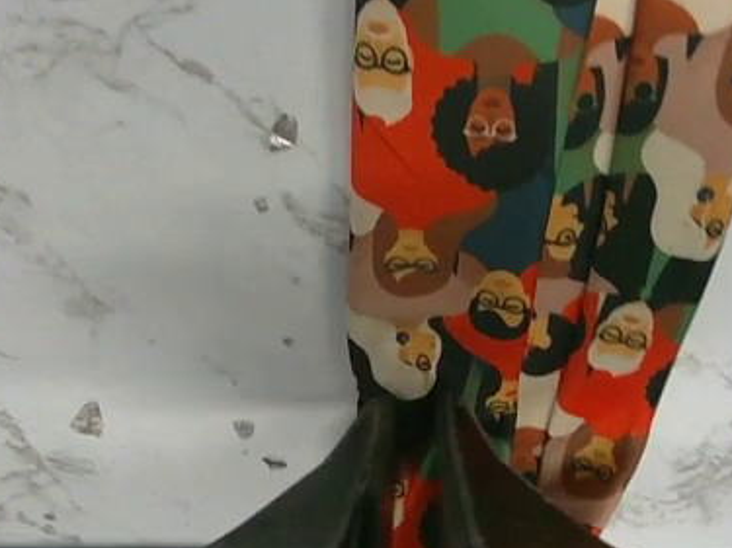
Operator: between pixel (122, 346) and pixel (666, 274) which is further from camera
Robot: Pixel (122, 346)
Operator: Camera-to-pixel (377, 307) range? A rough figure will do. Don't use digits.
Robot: Five inches
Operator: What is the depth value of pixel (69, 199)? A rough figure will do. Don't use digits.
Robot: Five inches
